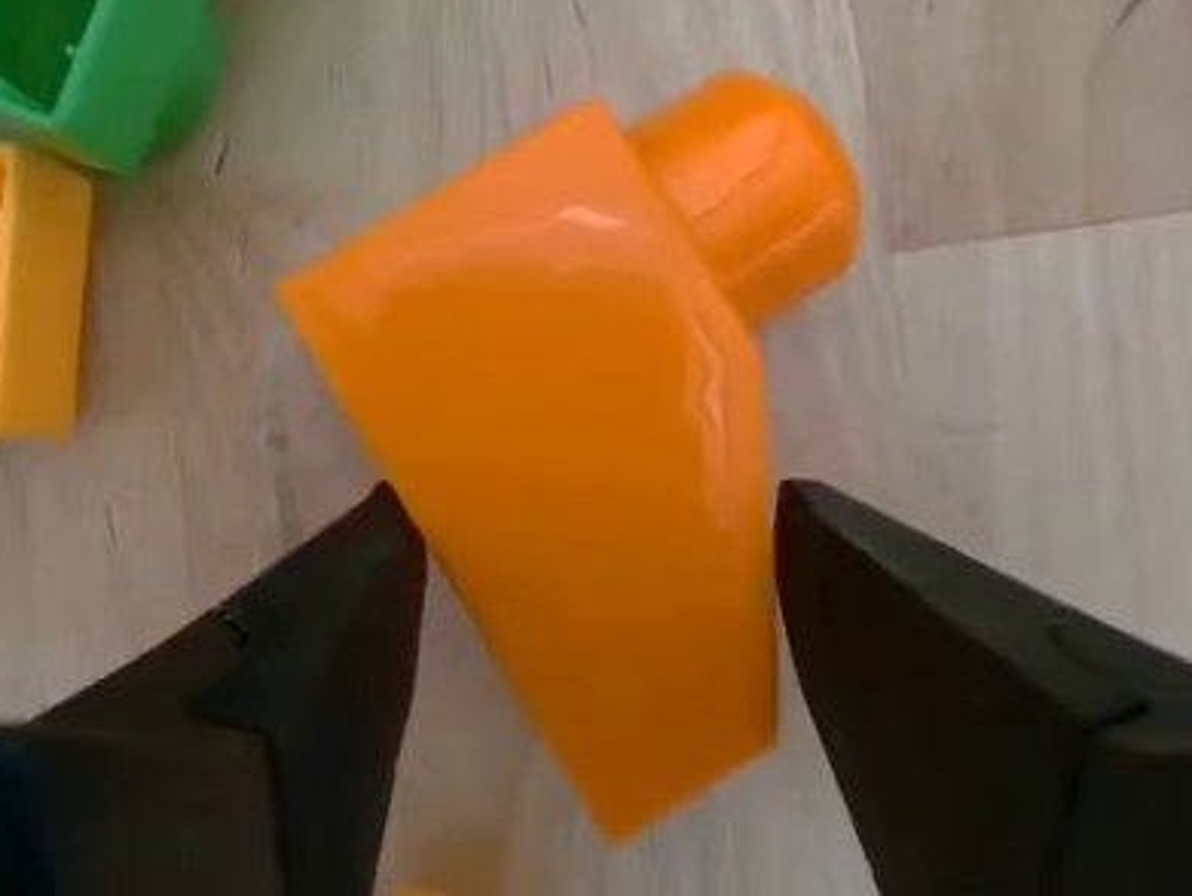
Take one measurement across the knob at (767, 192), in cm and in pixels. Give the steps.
Physical span ~ 2.5 cm
Endpoints: (699, 86), (827, 284)
Apparent span = sqrt((827 - 699)**2 + (284 - 86)**2) = 236 px
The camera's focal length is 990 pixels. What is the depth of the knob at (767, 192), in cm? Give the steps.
Depth = focal length * physical span / apparent span = 990 * 2.5 / 236 = 10.5 cm
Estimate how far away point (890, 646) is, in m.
0.08
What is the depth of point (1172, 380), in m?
0.12
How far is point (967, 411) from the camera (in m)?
0.12
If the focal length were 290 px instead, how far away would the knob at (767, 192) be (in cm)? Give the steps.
Depth = focal length * physical span / apparent span = 290 * 2.5 / 236 = 3.1 cm
